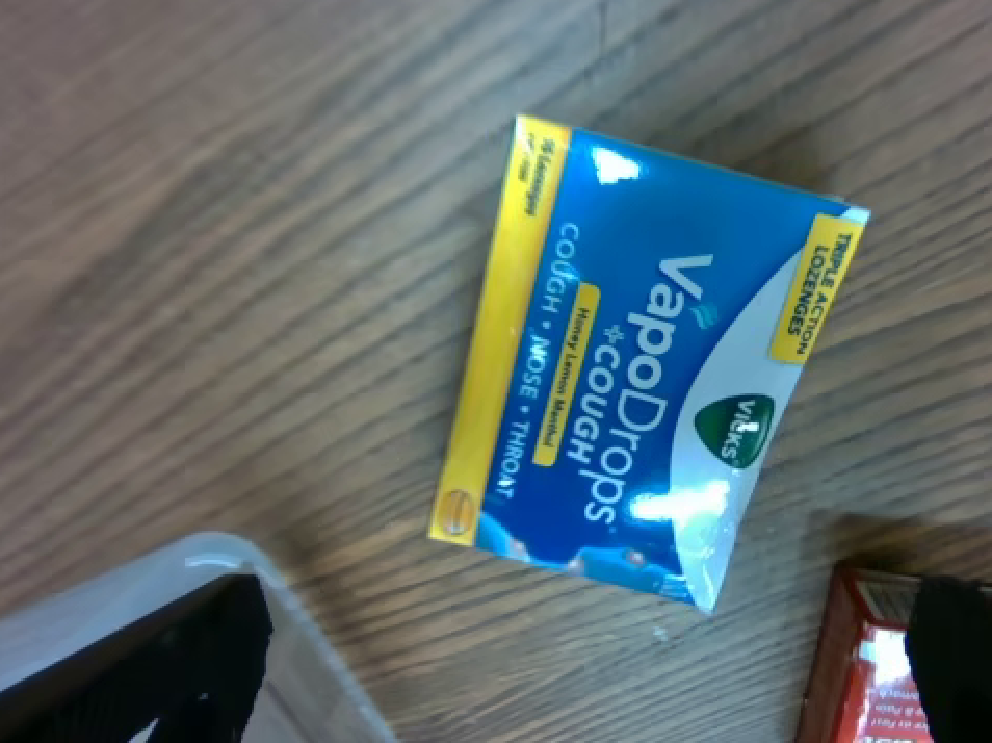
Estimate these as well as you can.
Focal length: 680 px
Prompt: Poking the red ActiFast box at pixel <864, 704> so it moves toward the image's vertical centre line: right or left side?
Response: right

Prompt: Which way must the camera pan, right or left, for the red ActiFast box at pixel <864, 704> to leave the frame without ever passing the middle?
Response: left

